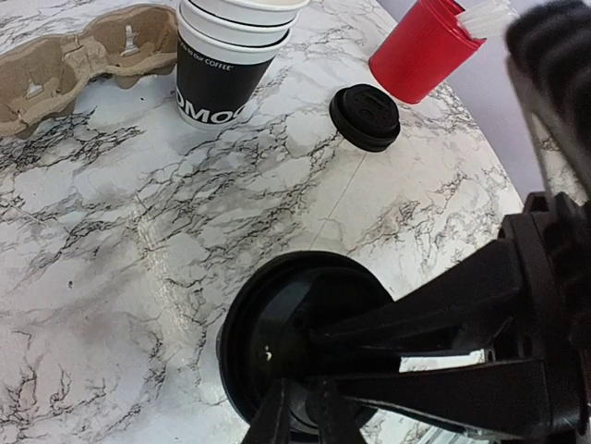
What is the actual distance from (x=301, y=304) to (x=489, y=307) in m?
0.070

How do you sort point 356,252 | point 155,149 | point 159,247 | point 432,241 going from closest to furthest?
1. point 159,247
2. point 155,149
3. point 356,252
4. point 432,241

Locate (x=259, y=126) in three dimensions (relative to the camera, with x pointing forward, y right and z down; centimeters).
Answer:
(29.7, -4.2, -10.1)

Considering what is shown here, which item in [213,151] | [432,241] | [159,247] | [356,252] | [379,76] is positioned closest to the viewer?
[159,247]

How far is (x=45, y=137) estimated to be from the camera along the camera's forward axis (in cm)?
20.3

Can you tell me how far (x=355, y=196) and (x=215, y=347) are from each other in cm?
19.6

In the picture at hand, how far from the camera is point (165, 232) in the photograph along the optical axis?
22.6 cm

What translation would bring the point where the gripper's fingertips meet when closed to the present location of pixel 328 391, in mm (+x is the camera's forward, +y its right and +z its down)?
(-12, 7, -6)

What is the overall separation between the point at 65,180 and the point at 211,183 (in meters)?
0.128

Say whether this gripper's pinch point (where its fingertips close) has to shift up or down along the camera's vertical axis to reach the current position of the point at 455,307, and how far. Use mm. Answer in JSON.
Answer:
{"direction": "up", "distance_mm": 29}

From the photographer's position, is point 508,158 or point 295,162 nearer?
point 295,162

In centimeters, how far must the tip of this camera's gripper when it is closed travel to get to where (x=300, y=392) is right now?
1.7

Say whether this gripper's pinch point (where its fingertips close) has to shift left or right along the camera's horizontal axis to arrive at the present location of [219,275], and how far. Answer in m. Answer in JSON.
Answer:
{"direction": "left", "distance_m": 0.064}

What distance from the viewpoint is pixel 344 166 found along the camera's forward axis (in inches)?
12.73

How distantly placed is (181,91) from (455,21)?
0.325 metres

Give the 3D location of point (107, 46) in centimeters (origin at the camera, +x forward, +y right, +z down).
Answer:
(23.9, -19.7, -18.4)

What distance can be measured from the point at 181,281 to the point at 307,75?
28.4 cm

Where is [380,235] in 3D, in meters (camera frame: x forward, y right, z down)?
(0.311, 0.081, 0.008)

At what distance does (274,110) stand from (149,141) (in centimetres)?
13.5

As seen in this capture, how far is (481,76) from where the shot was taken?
51.9cm

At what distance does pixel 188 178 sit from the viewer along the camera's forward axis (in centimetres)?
24.9

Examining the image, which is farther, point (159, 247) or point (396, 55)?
point (396, 55)

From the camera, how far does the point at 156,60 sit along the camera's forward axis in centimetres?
22.6

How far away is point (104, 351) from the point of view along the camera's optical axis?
178mm

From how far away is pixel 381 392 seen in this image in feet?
0.276

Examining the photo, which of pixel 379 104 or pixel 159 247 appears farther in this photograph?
pixel 379 104

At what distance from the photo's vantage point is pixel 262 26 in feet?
0.551
